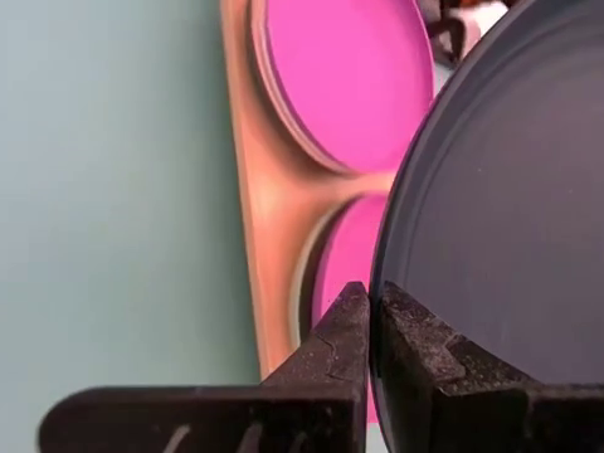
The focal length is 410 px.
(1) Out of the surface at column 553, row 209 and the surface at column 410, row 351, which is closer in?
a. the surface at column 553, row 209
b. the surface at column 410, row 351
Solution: b. the surface at column 410, row 351
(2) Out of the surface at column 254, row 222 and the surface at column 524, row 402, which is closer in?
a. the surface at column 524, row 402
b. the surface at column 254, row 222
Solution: a. the surface at column 524, row 402
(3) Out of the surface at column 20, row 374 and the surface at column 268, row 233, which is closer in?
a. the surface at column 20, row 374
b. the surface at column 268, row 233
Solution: a. the surface at column 20, row 374
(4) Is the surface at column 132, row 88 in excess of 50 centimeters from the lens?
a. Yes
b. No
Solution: b. No
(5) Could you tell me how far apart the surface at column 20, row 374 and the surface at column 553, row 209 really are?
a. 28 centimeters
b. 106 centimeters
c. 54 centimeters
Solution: a. 28 centimeters
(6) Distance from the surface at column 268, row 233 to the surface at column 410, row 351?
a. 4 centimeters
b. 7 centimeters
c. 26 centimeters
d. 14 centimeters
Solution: c. 26 centimeters
